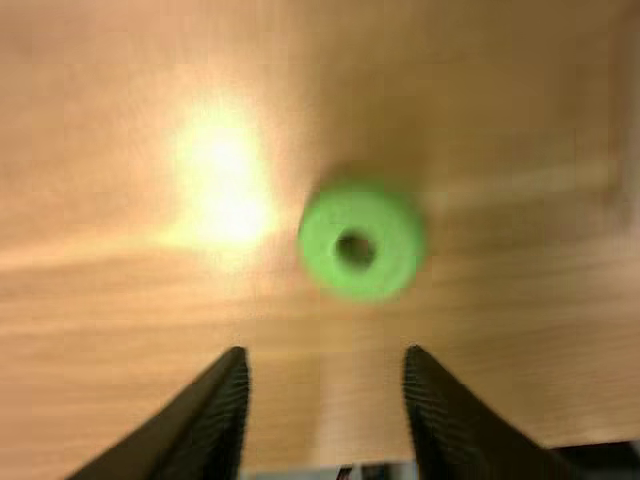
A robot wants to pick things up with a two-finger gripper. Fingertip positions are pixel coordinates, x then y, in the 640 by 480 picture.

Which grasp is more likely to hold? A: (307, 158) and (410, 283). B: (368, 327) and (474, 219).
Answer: A

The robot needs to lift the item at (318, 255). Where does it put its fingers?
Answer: [[278, 243], [438, 216]]

